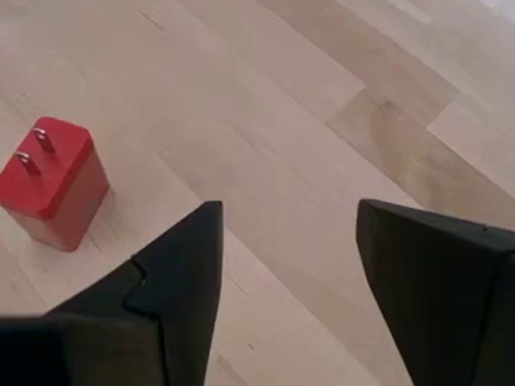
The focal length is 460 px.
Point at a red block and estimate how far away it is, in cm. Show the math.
Pixel: (51, 185)
Opposite edges: (27, 230), (83, 128)
Span in the image = √((83 - 27)² + (230 - 128)²) = 116 px
Real span ≈ 5.5 cm
Depth = focal length × real span / span in the image = 460 × 5.5 / 116 = 21.8 cm
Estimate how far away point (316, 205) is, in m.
0.268
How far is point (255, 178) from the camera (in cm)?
27.4
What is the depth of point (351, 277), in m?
0.247
